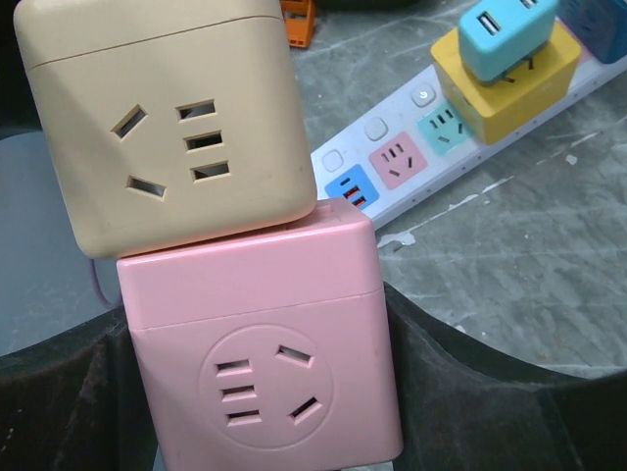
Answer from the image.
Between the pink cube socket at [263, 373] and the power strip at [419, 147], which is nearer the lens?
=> the pink cube socket
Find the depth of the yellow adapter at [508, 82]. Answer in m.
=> around 0.240 m
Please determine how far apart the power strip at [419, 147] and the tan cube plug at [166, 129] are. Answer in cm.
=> around 25.8 cm
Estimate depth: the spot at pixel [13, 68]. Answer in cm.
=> around 15.5 cm
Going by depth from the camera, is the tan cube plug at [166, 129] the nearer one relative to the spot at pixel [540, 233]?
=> yes
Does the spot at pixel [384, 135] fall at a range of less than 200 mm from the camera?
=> no
